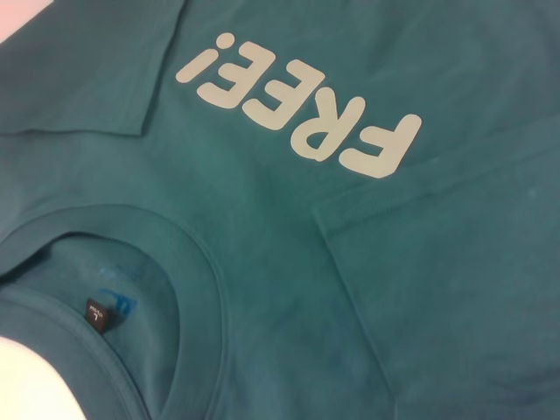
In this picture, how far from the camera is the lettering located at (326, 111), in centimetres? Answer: 38.2 cm
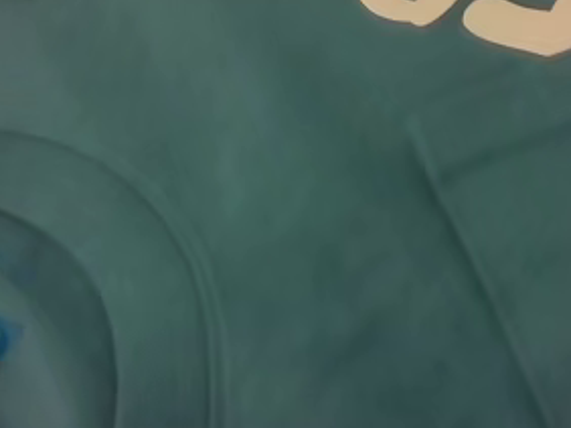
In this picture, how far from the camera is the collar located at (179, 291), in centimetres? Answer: 30.7 cm
